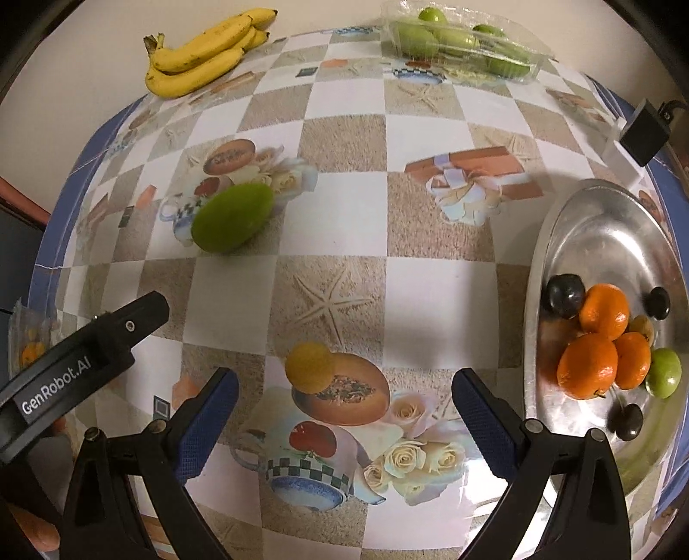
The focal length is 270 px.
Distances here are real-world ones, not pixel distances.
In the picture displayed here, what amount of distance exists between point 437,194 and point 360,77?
15.2cm

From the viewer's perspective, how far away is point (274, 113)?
18.8 centimetres

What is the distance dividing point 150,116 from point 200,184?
0.256 metres

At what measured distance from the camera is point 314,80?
0.193 metres

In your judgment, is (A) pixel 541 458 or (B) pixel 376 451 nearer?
(A) pixel 541 458

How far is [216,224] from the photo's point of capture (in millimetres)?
135

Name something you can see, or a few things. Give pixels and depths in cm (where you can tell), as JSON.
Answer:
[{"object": "steel bowl", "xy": [603, 207]}, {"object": "small yellow fruit", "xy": [308, 367], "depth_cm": 11.9}, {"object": "tablecloth", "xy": [345, 147], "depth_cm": 16.7}, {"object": "green mango", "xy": [233, 216], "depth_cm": 13.6}, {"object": "green fruit", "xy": [665, 373]}]

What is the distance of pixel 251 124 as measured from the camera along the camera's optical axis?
0.189m

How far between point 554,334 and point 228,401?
0.174 m

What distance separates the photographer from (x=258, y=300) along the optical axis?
0.151 m

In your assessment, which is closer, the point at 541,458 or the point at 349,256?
the point at 541,458

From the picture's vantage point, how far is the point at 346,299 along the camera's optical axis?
0.472 ft

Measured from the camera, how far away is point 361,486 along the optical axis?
0.387 ft

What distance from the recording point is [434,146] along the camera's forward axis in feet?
0.514

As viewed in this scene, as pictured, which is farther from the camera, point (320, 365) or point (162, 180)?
point (162, 180)

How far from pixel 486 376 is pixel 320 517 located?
127 millimetres

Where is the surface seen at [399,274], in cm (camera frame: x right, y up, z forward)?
(3.1, 1.2, 14.2)

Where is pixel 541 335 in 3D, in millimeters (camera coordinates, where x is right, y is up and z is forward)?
(115, -23, 120)
